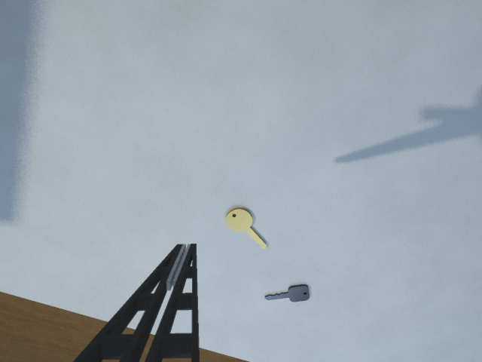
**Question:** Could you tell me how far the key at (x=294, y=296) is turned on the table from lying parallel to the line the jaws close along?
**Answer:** Roughly 11°.

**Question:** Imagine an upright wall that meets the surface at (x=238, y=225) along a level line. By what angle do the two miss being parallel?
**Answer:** Roughly 90°.

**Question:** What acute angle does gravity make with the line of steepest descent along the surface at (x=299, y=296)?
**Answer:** Roughly 89°.

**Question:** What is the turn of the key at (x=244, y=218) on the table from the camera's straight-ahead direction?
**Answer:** Roughly 48°.

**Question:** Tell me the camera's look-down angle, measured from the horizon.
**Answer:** Roughly 65°.

